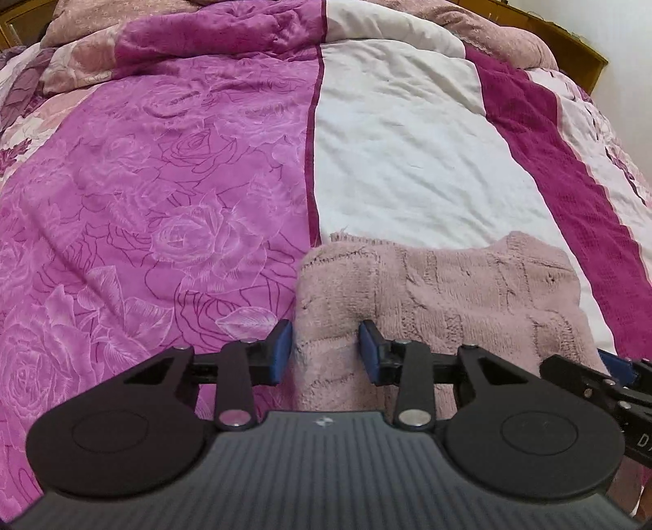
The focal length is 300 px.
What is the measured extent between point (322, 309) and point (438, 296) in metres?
0.07

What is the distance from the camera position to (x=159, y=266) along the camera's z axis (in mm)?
197

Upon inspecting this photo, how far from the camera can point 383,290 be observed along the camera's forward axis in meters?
0.15

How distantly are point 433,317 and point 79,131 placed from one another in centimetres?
48.4

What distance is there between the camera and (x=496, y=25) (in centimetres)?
47.4

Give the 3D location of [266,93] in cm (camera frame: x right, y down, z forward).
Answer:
(-8.1, -22.1, 36.7)

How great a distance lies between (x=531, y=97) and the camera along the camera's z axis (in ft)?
1.35

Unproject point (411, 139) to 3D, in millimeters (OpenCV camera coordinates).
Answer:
(99, -136, 327)

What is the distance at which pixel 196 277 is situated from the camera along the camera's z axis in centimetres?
19.7

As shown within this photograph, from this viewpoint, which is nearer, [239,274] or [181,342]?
[181,342]

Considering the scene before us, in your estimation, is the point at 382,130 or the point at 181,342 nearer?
the point at 181,342

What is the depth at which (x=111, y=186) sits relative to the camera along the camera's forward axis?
0.762ft

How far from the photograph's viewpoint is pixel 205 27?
373 mm

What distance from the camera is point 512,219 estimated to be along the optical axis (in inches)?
10.70

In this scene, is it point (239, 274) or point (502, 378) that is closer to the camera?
point (502, 378)

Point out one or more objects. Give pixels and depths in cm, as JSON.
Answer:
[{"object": "magenta rose-print panel", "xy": [143, 204], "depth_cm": 22.9}, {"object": "pale pink knitted garment", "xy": [469, 285], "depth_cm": 17.6}]

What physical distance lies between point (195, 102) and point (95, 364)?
341mm

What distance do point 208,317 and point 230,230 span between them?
74mm
